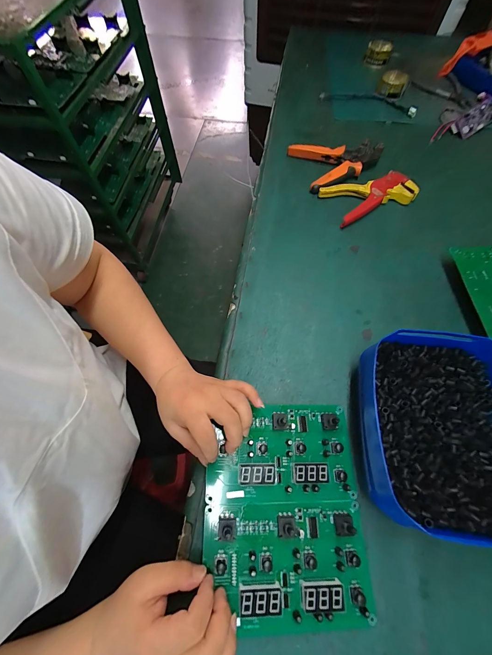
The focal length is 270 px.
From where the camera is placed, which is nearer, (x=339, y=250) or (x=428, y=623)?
(x=428, y=623)

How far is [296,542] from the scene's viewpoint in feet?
0.888

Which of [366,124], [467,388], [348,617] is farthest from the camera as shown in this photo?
[366,124]

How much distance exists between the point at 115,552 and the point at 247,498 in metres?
0.199

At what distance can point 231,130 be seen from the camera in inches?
69.11

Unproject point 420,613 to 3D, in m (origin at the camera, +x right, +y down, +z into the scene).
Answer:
(0.171, 0.279, 0.263)

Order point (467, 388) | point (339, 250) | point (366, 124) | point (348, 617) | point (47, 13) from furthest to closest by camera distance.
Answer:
point (47, 13)
point (366, 124)
point (339, 250)
point (467, 388)
point (348, 617)

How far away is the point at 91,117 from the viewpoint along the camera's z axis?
88.1cm

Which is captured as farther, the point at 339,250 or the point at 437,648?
the point at 339,250

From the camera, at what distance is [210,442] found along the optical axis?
0.262m

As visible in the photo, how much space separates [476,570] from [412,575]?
0.069 metres

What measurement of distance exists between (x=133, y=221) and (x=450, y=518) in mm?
1221

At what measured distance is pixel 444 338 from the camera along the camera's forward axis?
0.304 metres

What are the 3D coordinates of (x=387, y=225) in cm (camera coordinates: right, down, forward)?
(25.8, -18.7, 48.5)

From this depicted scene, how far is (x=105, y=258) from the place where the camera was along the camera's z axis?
347 mm

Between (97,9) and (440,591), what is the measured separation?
1.582 meters

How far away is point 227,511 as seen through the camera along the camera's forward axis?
27.5 cm

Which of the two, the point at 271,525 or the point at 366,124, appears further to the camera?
the point at 366,124

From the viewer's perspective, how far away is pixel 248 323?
0.396m

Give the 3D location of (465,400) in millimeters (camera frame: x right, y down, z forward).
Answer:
(245, 81, 300)

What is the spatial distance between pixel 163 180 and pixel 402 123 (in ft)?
3.864

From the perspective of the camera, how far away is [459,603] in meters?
0.268

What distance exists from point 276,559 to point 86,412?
0.760 feet
